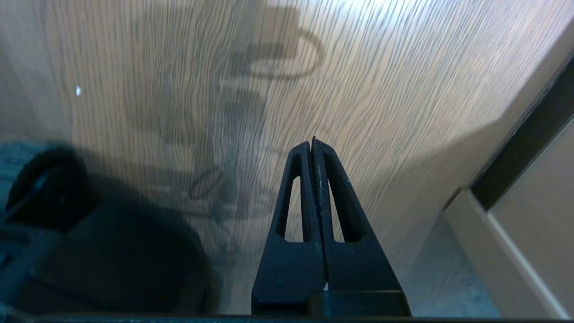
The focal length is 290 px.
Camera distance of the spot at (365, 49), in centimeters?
35.0 cm
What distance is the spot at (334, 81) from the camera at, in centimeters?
37.4 cm
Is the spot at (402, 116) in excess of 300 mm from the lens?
yep
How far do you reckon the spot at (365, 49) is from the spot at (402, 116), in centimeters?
11.2 cm
